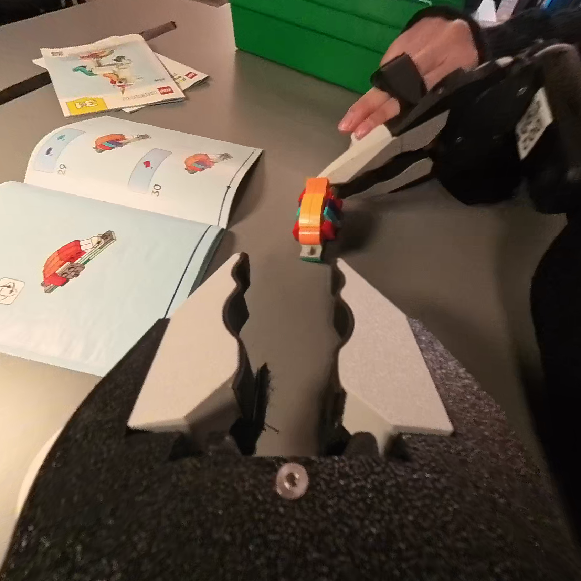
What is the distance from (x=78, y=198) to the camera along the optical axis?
0.22 m

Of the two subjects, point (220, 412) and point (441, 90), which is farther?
point (441, 90)

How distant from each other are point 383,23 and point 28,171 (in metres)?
0.39

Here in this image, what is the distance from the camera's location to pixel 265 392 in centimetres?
16.1

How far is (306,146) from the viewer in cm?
30.4

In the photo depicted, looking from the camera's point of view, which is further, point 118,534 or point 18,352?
point 18,352

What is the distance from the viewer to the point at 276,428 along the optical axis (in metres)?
0.15

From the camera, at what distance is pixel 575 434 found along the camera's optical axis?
0.496ft

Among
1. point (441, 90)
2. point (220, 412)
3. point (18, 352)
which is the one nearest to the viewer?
point (220, 412)

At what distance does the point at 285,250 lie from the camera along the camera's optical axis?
8.69 inches

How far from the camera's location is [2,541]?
0.12 m

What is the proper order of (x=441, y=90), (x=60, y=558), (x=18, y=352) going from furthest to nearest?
(x=441, y=90)
(x=18, y=352)
(x=60, y=558)

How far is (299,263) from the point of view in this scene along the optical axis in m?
0.21

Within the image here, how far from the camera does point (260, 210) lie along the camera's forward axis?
24.2 centimetres

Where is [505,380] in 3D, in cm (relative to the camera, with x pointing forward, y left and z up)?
(18.1, -13.9, -5.8)

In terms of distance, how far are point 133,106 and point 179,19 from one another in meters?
0.31

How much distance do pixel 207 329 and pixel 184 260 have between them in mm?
118

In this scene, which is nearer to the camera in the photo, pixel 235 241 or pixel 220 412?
pixel 220 412

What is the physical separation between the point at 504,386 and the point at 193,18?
69.1 cm

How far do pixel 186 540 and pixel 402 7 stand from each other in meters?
0.45

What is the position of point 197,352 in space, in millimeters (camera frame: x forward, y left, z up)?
(80, 27, -18)

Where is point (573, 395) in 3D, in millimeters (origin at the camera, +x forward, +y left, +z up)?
(156, -157, -58)

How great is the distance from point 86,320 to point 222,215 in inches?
4.68
